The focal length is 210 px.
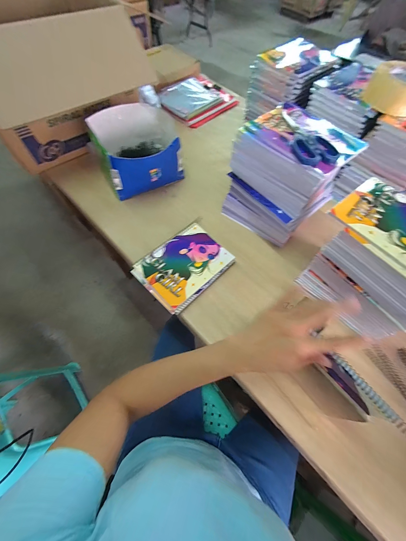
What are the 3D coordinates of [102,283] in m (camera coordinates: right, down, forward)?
(-0.732, 0.095, 1.556)

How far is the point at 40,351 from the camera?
1343mm

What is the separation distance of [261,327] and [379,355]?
34.8cm

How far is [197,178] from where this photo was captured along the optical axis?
0.698 metres

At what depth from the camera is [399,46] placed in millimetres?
1730

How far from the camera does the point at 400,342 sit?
46.6 centimetres

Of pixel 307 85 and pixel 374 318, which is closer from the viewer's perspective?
pixel 374 318

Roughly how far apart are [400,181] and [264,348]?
1.957 feet

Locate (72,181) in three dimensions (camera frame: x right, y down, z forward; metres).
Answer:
(-0.437, -0.298, 0.716)

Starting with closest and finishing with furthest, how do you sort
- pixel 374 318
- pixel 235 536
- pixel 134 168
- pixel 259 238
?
pixel 235 536 < pixel 374 318 < pixel 134 168 < pixel 259 238

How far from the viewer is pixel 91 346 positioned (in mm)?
1344

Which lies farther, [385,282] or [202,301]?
[202,301]

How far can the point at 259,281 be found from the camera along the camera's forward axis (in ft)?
1.653

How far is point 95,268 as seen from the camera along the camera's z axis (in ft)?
5.207

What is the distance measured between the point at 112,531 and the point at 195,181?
721 millimetres

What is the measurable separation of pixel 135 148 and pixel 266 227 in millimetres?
519

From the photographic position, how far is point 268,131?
0.443m

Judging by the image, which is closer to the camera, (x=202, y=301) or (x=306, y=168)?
(x=306, y=168)

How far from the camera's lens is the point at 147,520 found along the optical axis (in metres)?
0.181

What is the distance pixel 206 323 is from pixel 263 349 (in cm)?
19.3

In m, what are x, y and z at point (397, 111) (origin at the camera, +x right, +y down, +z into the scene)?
(0.439, -0.360, 0.486)

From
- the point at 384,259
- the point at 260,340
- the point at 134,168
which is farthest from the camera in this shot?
the point at 134,168

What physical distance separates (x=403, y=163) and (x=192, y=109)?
2.431 ft
